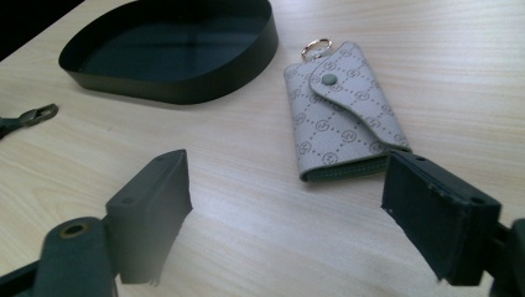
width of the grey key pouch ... 6.1 centimeters.
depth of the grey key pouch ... 17.1 centimeters.
